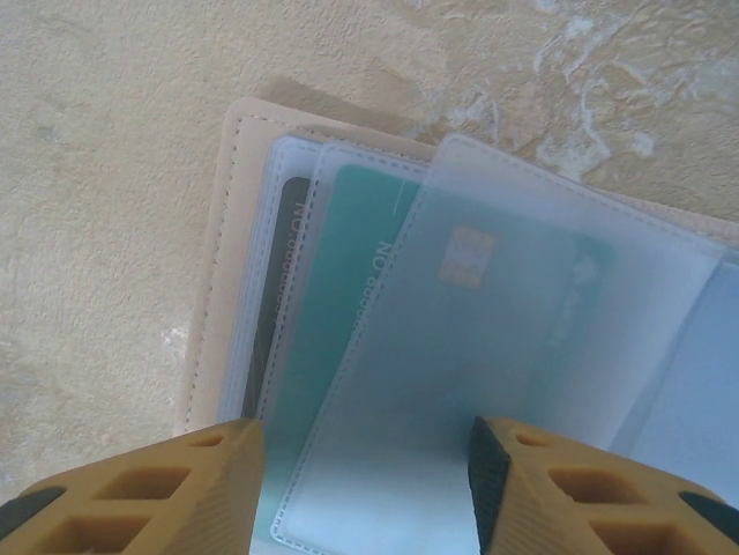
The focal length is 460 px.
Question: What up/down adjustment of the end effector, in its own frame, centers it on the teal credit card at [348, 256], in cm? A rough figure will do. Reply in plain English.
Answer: For the arm to point straight at the teal credit card at [348, 256], its up/down shift in the tool frame is 4 cm up.

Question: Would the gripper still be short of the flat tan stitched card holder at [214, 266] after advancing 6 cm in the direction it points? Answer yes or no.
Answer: No

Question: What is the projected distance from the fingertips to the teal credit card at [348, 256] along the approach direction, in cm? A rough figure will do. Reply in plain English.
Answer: The gripper's remaining advance to be level with the teal credit card at [348, 256] is 1 cm.

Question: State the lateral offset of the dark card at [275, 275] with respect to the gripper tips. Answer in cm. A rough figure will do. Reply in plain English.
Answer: The lateral move that lines the hand up with the dark card at [275, 275] is 2 cm left.

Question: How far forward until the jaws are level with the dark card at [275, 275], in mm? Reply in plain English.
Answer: Along where the gripper points, the separation between its tips and the dark card at [275, 275] is 13 mm.

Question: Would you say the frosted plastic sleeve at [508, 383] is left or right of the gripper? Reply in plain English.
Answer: Aligning the TCP with the frosted plastic sleeve at [508, 383] requires a shift to the right.

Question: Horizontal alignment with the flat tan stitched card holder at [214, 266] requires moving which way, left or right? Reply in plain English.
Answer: To bring the tool in line with the flat tan stitched card holder at [214, 266], nudge it left.

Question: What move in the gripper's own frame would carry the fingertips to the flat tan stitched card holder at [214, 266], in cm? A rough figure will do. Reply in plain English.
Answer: The fingertips will meet the flat tan stitched card holder at [214, 266] after a gripper-frame move of 4 cm left, 3 cm up and 3 cm forward.

